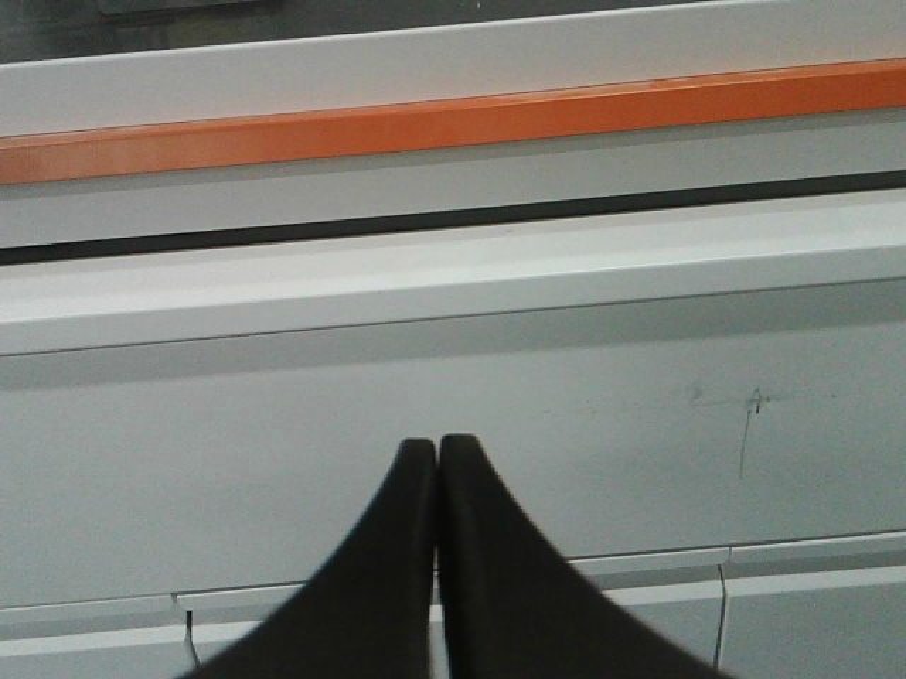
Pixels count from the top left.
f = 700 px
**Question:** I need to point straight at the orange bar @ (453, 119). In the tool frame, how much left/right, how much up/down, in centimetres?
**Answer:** right by 1.4 cm and up by 3.0 cm

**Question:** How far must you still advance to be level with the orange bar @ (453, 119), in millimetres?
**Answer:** 269 mm

